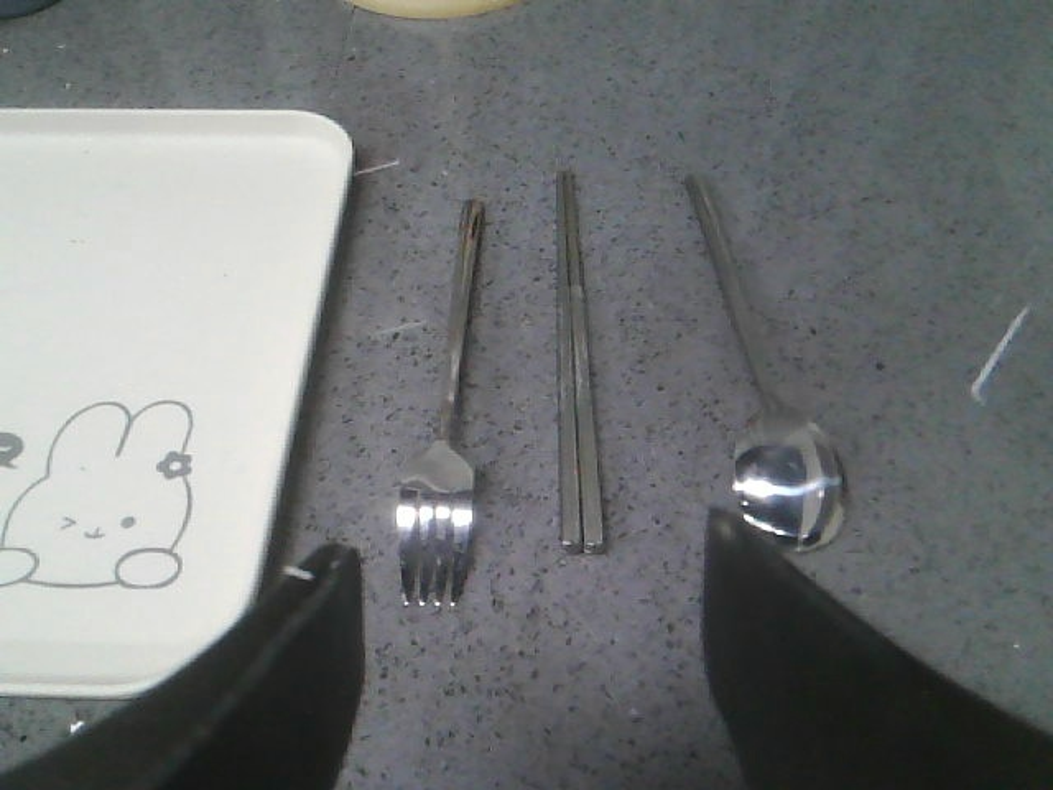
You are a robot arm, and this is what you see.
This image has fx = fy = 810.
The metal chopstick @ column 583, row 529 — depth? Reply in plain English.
From the viewpoint of this photo, the metal chopstick @ column 583, row 529 is 26.6 centimeters away.
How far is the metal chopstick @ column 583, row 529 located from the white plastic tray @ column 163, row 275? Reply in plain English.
From the metal chopstick @ column 583, row 529 to the white plastic tray @ column 163, row 275 it is 20.3 centimeters.
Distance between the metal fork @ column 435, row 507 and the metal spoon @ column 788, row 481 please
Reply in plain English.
In the real scene, the metal fork @ column 435, row 507 and the metal spoon @ column 788, row 481 are separated by 11.9 centimeters, point to point.
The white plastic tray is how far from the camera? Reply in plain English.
From the lens, the white plastic tray is about 33.5 centimeters away.
